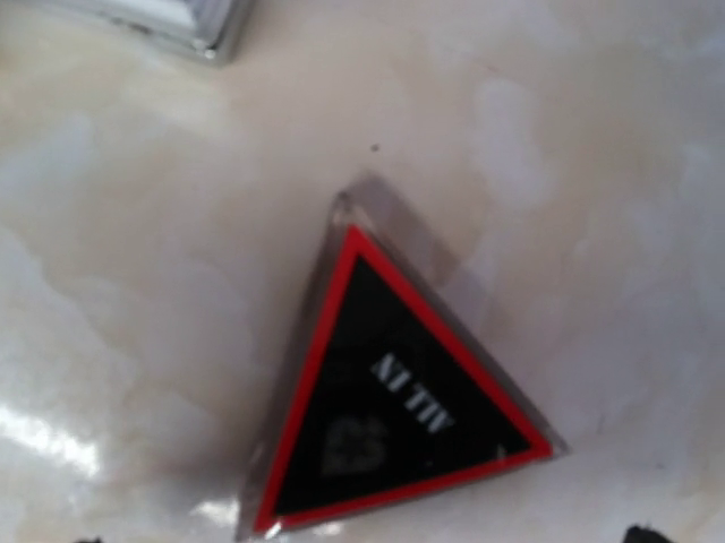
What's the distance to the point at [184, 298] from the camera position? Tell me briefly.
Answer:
Its depth is about 10.5 cm.
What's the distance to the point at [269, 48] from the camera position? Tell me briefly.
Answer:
Its depth is about 10.0 cm.
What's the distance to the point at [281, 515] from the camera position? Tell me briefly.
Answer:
Its depth is about 10.3 cm.
